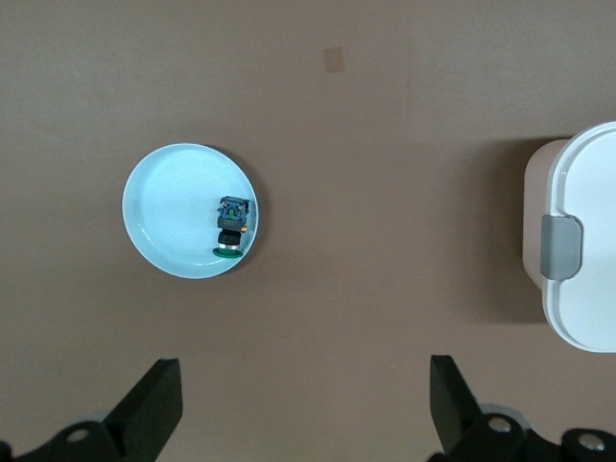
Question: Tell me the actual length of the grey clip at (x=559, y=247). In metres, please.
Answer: About 0.066 m.

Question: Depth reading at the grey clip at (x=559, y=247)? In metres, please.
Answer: About 0.411 m.

